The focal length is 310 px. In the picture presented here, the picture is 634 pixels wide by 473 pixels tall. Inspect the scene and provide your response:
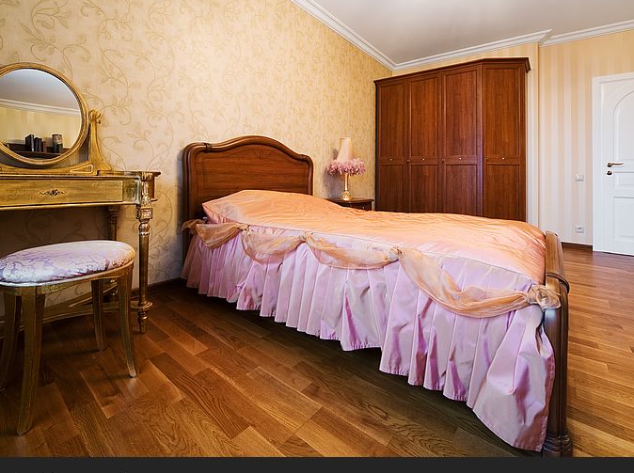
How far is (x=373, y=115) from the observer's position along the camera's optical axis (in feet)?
14.7

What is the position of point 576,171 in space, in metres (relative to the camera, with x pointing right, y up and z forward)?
(3.32, 0.84, 3.75)

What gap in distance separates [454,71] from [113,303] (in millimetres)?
4262

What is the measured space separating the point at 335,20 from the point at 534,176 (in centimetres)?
325

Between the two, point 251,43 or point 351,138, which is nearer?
point 251,43

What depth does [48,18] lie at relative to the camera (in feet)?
5.38

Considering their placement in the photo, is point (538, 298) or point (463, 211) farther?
point (463, 211)

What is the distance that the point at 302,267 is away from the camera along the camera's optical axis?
5.44 feet

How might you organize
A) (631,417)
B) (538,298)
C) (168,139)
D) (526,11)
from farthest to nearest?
1. (526,11)
2. (168,139)
3. (631,417)
4. (538,298)

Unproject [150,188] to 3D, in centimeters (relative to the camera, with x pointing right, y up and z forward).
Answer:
(-95, 28, 179)

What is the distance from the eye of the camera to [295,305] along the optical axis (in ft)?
5.49

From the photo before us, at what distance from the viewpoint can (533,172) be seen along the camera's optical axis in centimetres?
395

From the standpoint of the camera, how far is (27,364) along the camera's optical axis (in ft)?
3.59

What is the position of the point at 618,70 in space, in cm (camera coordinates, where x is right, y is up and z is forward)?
(362, 200, 340)

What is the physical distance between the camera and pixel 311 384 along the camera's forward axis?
1.35m

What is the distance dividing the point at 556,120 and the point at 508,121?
34.5 inches

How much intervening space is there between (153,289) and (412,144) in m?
3.55

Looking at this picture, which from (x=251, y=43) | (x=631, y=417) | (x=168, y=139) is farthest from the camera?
(x=251, y=43)

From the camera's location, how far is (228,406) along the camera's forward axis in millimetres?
1210

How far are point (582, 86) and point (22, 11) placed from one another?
5.32 metres

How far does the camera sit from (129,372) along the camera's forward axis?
55.4 inches

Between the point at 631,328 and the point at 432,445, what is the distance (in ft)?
5.37
